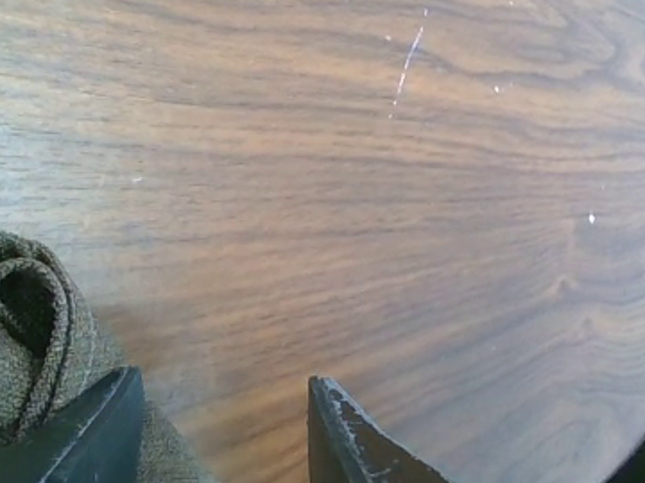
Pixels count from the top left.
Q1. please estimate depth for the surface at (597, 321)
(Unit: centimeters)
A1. 35.8 centimeters.

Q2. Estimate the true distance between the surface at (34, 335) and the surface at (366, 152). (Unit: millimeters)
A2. 123 millimeters.

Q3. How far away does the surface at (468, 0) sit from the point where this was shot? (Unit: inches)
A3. 10.5 inches.

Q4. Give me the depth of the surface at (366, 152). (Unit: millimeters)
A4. 220 millimeters.

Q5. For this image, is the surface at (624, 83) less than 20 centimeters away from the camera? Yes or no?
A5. No.

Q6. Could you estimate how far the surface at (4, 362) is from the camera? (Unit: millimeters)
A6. 119 millimeters.

